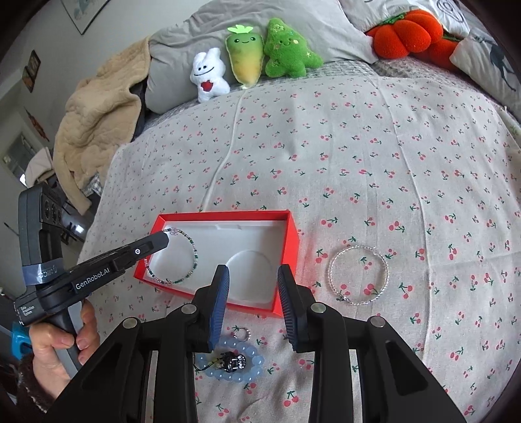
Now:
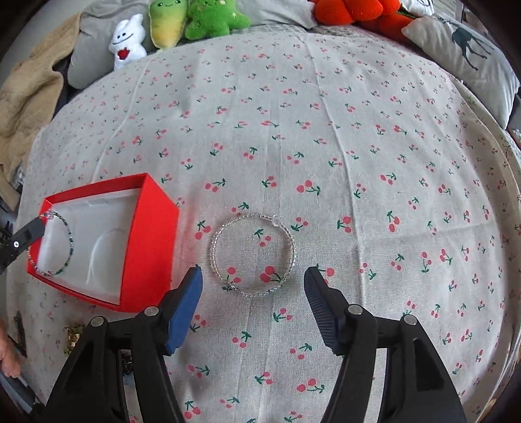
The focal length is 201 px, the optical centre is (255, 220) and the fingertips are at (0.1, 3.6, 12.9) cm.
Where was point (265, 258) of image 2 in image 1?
[367, 277]
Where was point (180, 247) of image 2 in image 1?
[301, 268]
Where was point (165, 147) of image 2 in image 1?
[283, 186]
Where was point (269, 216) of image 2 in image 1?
[370, 247]
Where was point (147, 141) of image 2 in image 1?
[262, 178]
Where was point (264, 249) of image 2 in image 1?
[367, 271]
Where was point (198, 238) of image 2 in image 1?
[318, 262]
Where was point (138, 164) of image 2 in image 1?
[256, 198]
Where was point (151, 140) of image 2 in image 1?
[267, 177]
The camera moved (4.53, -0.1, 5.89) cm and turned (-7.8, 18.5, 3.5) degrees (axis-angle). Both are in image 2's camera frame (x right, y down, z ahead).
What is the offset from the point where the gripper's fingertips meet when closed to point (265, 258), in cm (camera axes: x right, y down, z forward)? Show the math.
Match in image 1: (367, 277)
Lens distortion: too large to triangulate
Depth by eye ≈ 14.1 cm
Right of the camera = (x - centre x) · depth / focal length = (265 - 255) · 14.1 / 201 = 0.7 cm
Down from the camera = (y - centre y) · depth / focal length = (258 - 220) · 14.1 / 201 = 2.7 cm
Offset = (right, down, depth) - fingertips = (0.7, 2.7, 14.1) - (0.1, 3.6, 12.9) = (0.6, -0.9, 1.2) cm
If I closed now, would that point be between the fingertips? maybe
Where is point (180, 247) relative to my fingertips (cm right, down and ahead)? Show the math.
Match in image 1: (301, 268)
Lens distortion: too large to triangulate
Depth by eye ≈ 15.4 cm
Right of the camera ≈ -6.1 cm
Down from the camera ≈ 2.2 cm
Offset = (right, down, depth) - fingertips = (-6.1, 2.2, 15.4) - (0.1, 3.6, 12.9) = (-6.2, -1.4, 2.5) cm
If I closed now, would that point be between the fingertips? no
